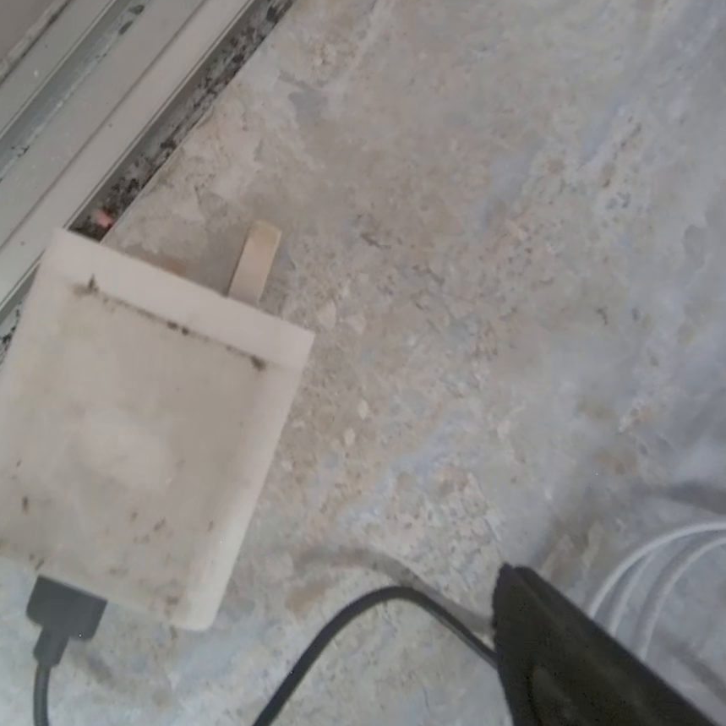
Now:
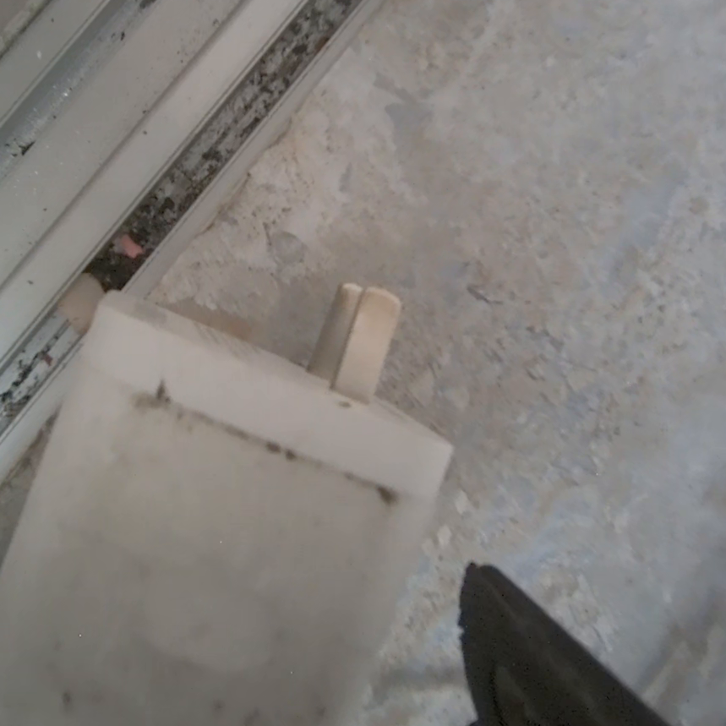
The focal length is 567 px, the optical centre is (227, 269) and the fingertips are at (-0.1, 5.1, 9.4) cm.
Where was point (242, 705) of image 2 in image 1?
[153, 515]
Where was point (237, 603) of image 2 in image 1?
[148, 439]
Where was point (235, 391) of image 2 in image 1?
[145, 285]
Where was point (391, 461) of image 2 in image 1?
[261, 339]
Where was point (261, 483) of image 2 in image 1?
[164, 350]
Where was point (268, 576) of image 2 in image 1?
[170, 420]
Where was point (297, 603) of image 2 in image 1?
[192, 441]
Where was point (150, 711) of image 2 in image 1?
[84, 515]
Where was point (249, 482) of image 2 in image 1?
[155, 349]
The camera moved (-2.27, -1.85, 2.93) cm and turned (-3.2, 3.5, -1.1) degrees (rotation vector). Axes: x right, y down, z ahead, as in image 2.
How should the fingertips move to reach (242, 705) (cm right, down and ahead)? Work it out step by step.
Match in image 1: (153, 515)
Lens distortion: small
Without the rotation = (153, 515) rotated by (3.2, -3.5, 1.1) degrees = (115, 479)
Disparity in y = 479 - 705 = -226 px
Pixels from centre = 479 - 269 = 210 px
Depth = (focal length × move down - pixels from centre × move ahead) / disparity = (567 × (-1.85) - 210 × 2.93) / (-226) = (-1048.95 - 615.3) / (-226) = -1664.25 / (-226) = 7.4 cm
Right of the camera ≈ 0.2 cm
Down from the camera ≈ 5.3 cm
From the fingertips = (right, down, depth) - fingertips = (0.2, 5.3, 7.4) - (-0.1, 5.1, 9.4) = (0.3, 0.2, -2.0) cm
Between the fingers? yes
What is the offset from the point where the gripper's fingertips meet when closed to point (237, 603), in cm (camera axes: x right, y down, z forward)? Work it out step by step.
Match in image 1: (148, 439)
Lens distortion: small
Without the rotation = (148, 439) rotated by (3.2, -3.5, 1.1) degrees = (111, 405)
Disparity in y = 405 - 603 = -198 px
Pixels from centre = 405 - 269 = 136 px
Depth = (focal length × move down - pixels from centre × move ahead) / disparity = (567 × (-1.85) - 136 × 2.93) / (-198) = (-1048.95 - 398.48) / (-198) = -1447.43 / (-198) = 7.3 cm
Right of the camera ≈ 0.1 cm
Down from the camera ≈ 4.0 cm
From the fingertips = (right, down, depth) - fingertips = (0.1, 4.0, 7.3) - (-0.1, 5.1, 9.4) = (0.2, -1.1, -2.1) cm
Between the fingers? no
